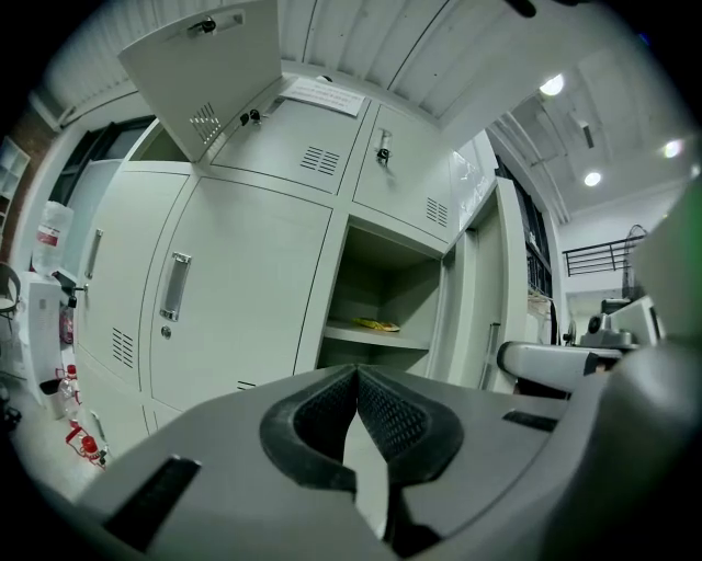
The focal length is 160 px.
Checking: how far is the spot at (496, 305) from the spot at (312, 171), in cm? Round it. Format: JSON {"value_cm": 40}
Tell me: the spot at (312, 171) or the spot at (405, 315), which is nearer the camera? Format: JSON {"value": "spot at (312, 171)"}
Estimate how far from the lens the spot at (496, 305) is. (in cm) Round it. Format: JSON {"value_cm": 22}
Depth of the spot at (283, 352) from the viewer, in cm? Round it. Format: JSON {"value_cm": 23}
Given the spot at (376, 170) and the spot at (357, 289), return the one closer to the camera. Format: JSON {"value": "spot at (376, 170)"}
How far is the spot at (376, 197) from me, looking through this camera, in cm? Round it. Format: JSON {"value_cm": 31}
